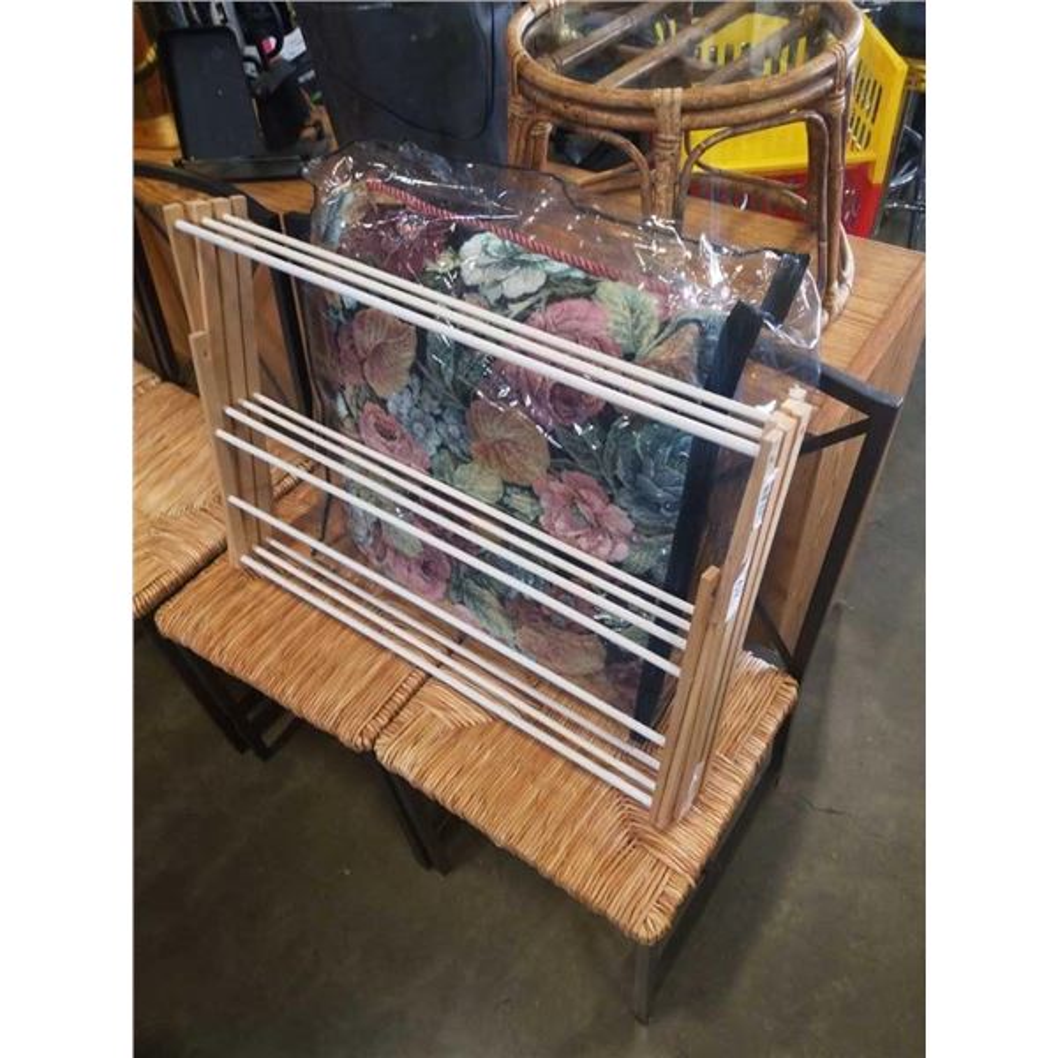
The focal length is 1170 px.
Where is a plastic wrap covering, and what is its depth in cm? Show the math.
Pixel: (538, 415)
Endpoints: (379, 145), (686, 595)
Apparent size = sqrt((686 - 379)^2 + (595 - 145)^2) = 545 px
True size: about 61.5 cm
Depth = focal length * true size / apparent size = 1170 * 61.5 / 545 = 132.0 cm
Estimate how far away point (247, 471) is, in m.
1.638
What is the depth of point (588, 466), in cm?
129.5
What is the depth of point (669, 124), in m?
1.343
